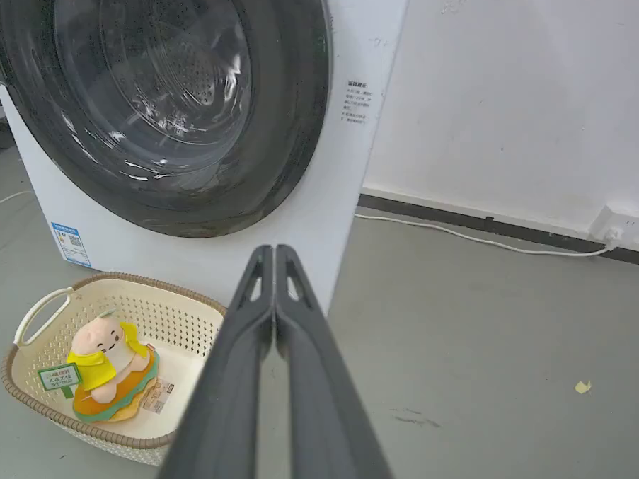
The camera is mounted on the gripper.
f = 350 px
[request] which of the surface at (528,354) and the surface at (235,47) does the camera see from farther away
[reply] the surface at (528,354)
[request] Which is nearest the camera out of the surface at (111,4) and the surface at (600,441)?
[reply] the surface at (111,4)
[request] I need to know which is nearer the camera, the surface at (574,45) or the surface at (95,403).
[reply] the surface at (95,403)
[request] Estimate how far from the lens the surface at (623,333) is. No need to be exact.
[reply] 850 millimetres
